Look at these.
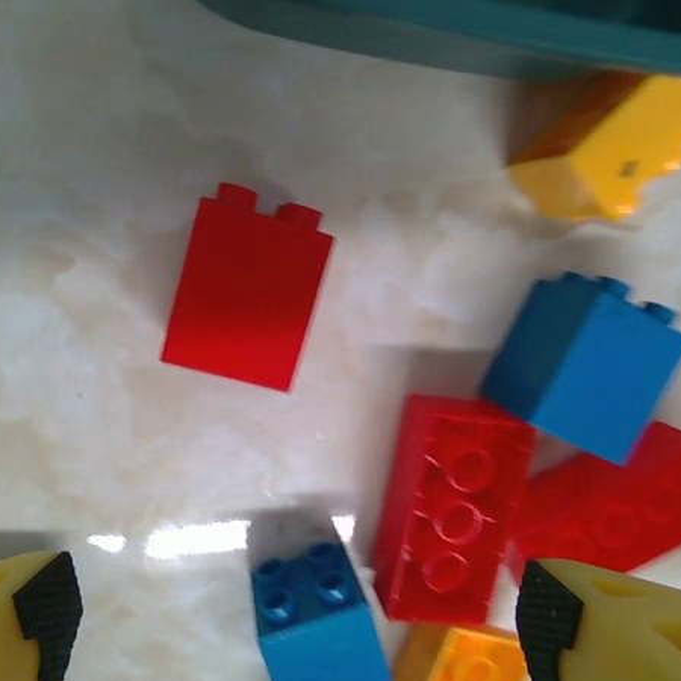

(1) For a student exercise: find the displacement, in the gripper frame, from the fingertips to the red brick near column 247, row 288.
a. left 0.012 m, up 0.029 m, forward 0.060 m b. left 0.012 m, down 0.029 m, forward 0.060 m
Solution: a. left 0.012 m, up 0.029 m, forward 0.060 m
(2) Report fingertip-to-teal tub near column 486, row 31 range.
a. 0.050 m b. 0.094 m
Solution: b. 0.094 m
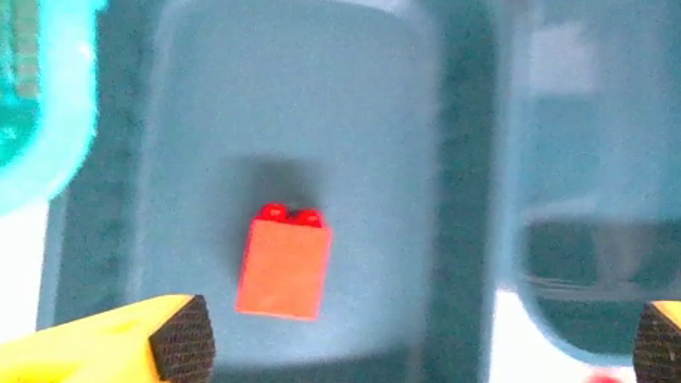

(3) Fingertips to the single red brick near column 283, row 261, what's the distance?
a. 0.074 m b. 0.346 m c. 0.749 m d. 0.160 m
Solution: d. 0.160 m
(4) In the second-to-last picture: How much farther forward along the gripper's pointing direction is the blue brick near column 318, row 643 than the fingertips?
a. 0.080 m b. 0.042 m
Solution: b. 0.042 m
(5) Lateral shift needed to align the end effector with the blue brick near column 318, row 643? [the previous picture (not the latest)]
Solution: right 0.005 m
